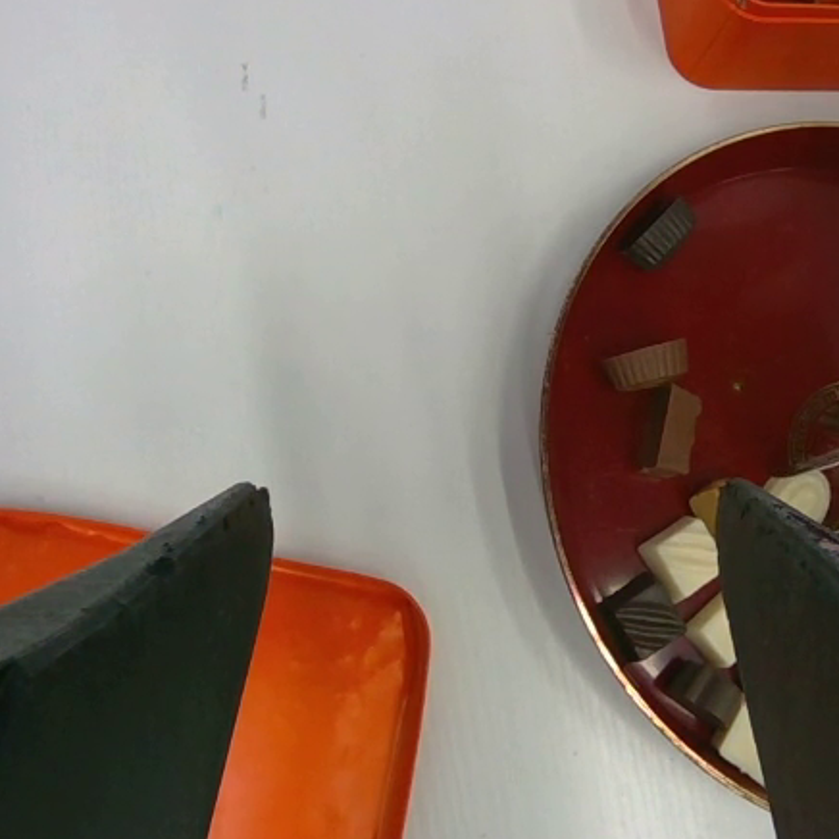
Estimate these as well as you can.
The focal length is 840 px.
If I wanted my jaws lined up with the orange box at (745, 43), how far would I slide sideways?
A) 11 cm left
B) 11 cm right
B
What's the approach-axis offset to the orange box at (745, 43) from the fingertips?
A) 47 cm
B) 27 cm
B
Is the target, the orange lid, left or right of where the fingers are?
A) right
B) left
B
